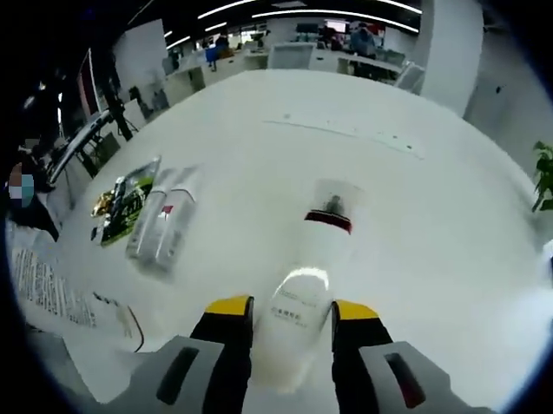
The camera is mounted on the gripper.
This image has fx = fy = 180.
What distance is the point at <233, 161> from the camera at in centimeters?
24.5 cm
From where this photo was taken, how far away is the point at <192, 137> in centimeters?
31.6 cm
Report the depth value at the point at <388, 305>. Give it in centimeters.
11.7 cm
depth check: the point at <252, 304> beyond the point at <192, 114>?
nope
Figure out the depth difference between the point at <429, 213> and the closer point at <370, 307>
Give it in centimeters.
4.7 cm
